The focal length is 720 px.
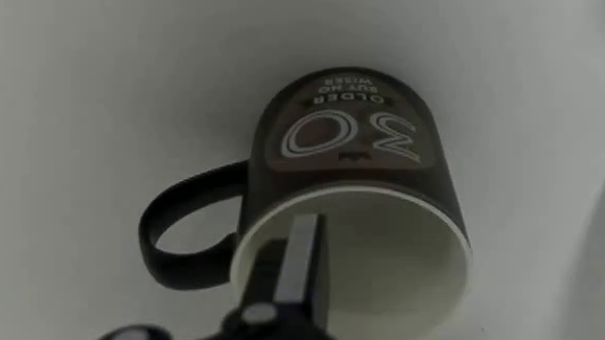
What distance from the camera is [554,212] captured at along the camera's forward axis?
14.10 inches

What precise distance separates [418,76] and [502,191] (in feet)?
0.262

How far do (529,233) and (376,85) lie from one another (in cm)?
12.9

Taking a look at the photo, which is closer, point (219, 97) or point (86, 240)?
point (219, 97)

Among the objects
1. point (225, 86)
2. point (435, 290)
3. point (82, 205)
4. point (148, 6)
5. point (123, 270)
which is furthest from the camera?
point (123, 270)

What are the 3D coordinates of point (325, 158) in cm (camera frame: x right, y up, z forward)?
(0.9, 0.4, 25.6)

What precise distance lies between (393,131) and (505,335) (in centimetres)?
19.6

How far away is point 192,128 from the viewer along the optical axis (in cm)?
33.4

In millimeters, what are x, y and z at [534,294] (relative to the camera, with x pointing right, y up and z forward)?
(130, -70, 392)

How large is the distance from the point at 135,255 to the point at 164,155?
66 millimetres

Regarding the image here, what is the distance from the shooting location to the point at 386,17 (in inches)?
11.78

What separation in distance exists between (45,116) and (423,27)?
0.565ft

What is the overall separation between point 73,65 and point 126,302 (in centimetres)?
14.2

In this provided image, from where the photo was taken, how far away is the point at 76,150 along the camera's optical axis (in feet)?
1.123

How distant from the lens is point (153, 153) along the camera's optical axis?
34.2 centimetres

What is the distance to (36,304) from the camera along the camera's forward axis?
401mm

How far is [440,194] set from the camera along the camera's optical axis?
0.254 metres

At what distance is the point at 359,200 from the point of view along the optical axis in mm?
248

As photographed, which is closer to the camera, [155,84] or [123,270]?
[155,84]

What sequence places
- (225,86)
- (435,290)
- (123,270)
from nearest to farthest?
(435,290) → (225,86) → (123,270)

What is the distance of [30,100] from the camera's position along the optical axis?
328mm

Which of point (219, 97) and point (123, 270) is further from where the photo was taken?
point (123, 270)

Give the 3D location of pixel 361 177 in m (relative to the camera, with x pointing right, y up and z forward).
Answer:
(0.021, -0.002, 0.246)
